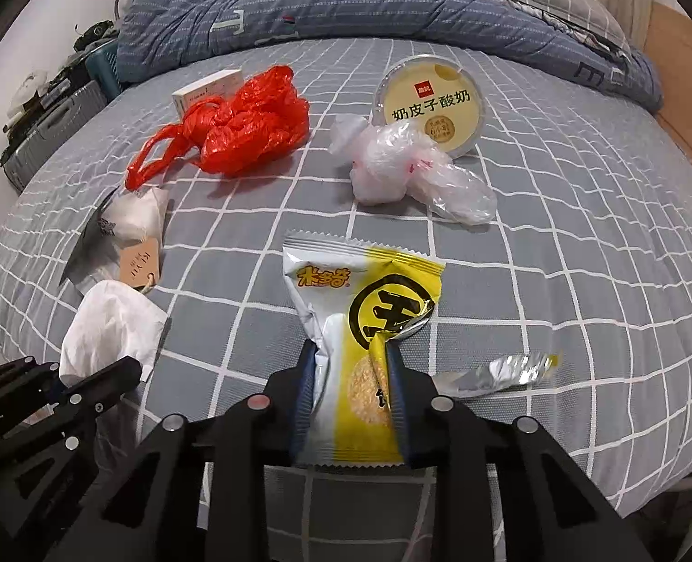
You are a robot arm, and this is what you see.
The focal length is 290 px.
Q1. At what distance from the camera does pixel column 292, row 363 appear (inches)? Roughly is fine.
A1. 5

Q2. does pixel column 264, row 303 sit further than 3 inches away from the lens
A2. Yes

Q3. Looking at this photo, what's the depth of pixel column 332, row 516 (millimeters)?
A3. 92

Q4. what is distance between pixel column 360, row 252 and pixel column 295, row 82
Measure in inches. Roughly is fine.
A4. 15

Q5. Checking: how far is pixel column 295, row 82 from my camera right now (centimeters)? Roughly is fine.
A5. 35

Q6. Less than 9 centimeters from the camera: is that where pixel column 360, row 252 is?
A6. No

